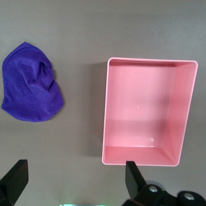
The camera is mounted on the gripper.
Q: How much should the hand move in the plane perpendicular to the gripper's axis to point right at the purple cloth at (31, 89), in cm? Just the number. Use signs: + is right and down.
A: -17.3, -6.2
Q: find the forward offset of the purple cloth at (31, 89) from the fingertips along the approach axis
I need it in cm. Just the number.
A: 38.3
